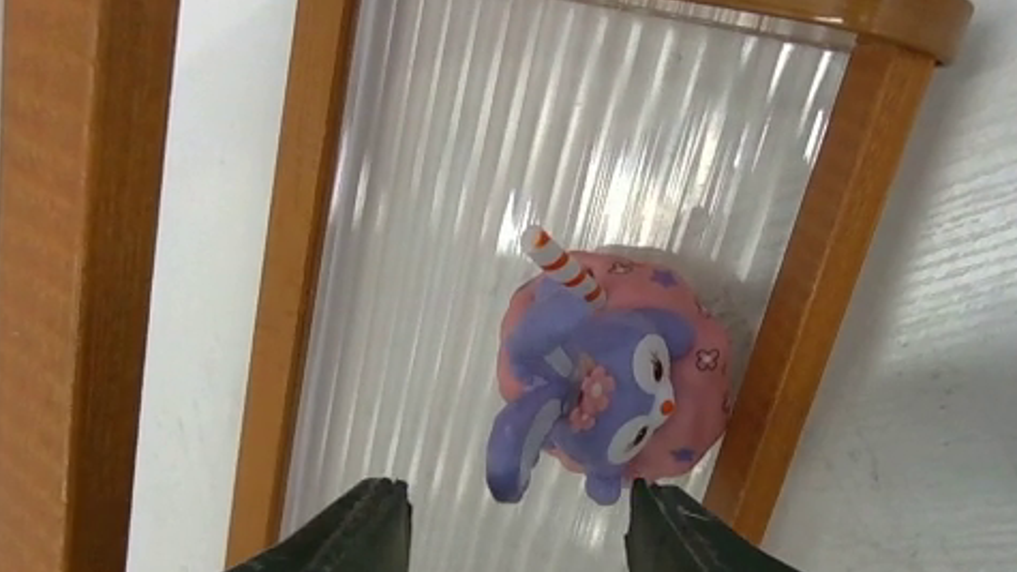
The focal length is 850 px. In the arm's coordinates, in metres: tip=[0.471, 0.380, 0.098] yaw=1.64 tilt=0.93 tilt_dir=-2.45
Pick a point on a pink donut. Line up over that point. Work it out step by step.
Pink donut: at (634, 283)
Spot straight below the gripper: (594, 432)
Error right in the picture ≈ -0.003 m
Error up in the picture ≈ 0.028 m
Picture right, in the arm's axes = (cos(yaw), sin(yaw)) = (cos(1.64), sin(1.64)) = (-0.069, 0.998)
Picture up, in the arm's axes = (-sin(yaw), cos(yaw)) = (-0.998, -0.069)
Move = error right * picture right + error up * picture up = -0.003 * (-0.069, 0.998) + 0.028 * (-0.998, -0.069) = (-0.028, -0.005) m
Goal = tip + move = (0.471, 0.380) + (-0.028, -0.005) = (0.443, 0.375) m
Length of the move = sqrt((-0.028)^2 + (-0.005)^2) = 0.028 m
Lined up already (within 0.02 m)? 0.028 >= 0.02, so no
